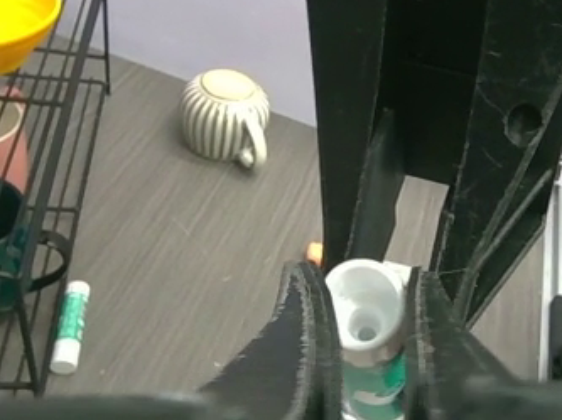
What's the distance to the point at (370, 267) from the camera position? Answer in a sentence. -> The distance between the lens and the point at (370, 267) is 5.3 inches.
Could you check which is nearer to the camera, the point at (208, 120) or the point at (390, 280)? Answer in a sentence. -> Between the point at (208, 120) and the point at (390, 280), the one that comes first in depth is the point at (390, 280).
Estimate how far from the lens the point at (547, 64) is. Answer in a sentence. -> The distance between the camera and the point at (547, 64) comes out to 5.4 inches.
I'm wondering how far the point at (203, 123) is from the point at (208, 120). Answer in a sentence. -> Going straight from the point at (208, 120) to the point at (203, 123) covers 0.3 inches.
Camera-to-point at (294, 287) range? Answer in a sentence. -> The point at (294, 287) lies at roughly 4.9 inches from the camera.
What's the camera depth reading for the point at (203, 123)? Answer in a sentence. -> In this image, the depth of the point at (203, 123) is roughly 29.0 inches.
